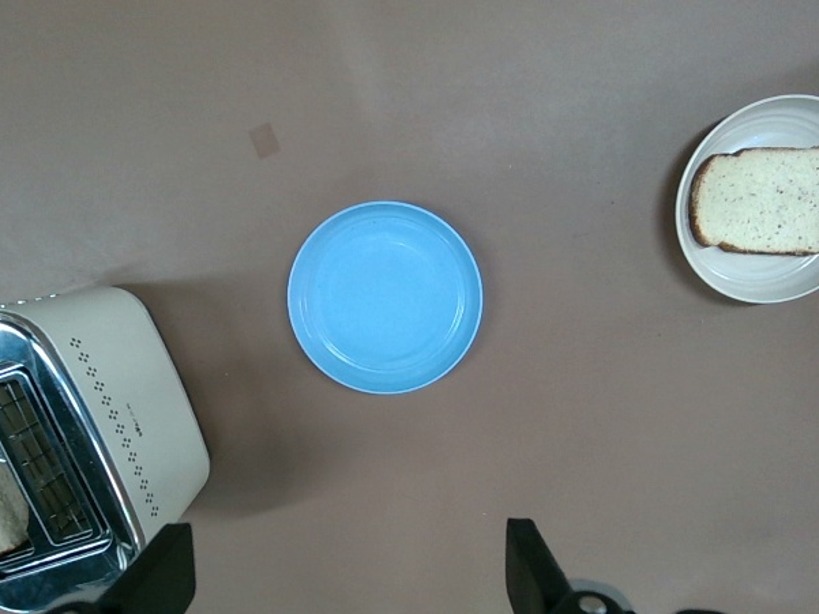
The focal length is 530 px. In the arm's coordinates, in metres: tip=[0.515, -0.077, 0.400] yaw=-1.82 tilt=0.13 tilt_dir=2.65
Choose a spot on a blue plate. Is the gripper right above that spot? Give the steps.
Blue plate: pixel (383, 298)
Spot straight below the gripper: (389, 310)
Error right in the image ~ -0.006 m
Error up in the image ~ 0.012 m
Image right, in the arm's axes = (cos(yaw), sin(yaw)) = (cos(-1.82), sin(-1.82)) = (-0.247, -0.969)
Image up, in the arm's axes = (-sin(yaw), cos(yaw)) = (0.969, -0.247)
Move = error right * image right + error up * image up = -0.006 * (-0.247, -0.969) + 0.012 * (0.969, -0.247) = (0.013, 0.003) m
Target = tip + move = (0.515, -0.077) + (0.013, 0.003) = (0.528, -0.074) m
Length of the move = sqrt(0.013**2 + 0.003**2) = 0.013 m
Lined up (within 0.02 m)? 0.013 < 0.02, so yes
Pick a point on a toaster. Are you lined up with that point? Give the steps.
Toaster: pixel (112, 395)
Spot straight below the gripper: (389, 310)
Error right in the image ~ -0.230 m
Error up in the image ~ -0.047 m
Image right, in the arm's axes = (cos(yaw), sin(yaw)) = (cos(-1.82), sin(-1.82)) = (-0.247, -0.969)
Image up, in the arm's axes = (-sin(yaw), cos(yaw)) = (0.969, -0.247)
Move = error right * image right + error up * image up = -0.230 * (-0.247, -0.969) + (-0.047) * (0.969, -0.247) = (0.011, 0.234) m
Target = tip + move = (0.515, -0.077) + (0.011, 0.234) = (0.526, 0.157) m
Length of the move = sqrt(0.011**2 + 0.234**2) = 0.234 m
Lined up (within 0.02 m)? 0.234 >= 0.02, so no
